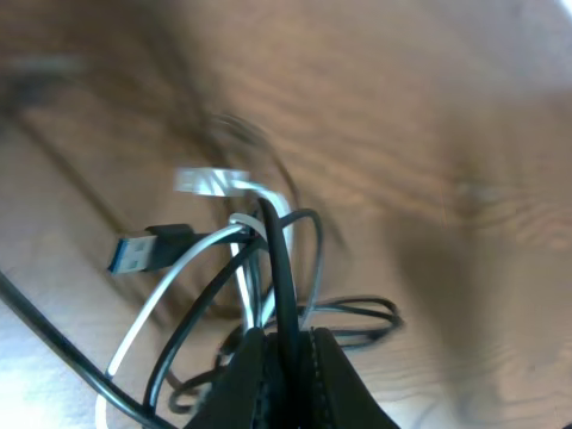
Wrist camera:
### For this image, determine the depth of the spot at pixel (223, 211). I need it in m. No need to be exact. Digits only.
0.24

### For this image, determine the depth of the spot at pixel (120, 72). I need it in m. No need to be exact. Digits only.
0.19

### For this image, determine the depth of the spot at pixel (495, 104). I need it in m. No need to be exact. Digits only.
0.44

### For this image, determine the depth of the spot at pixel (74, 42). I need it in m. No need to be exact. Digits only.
0.18

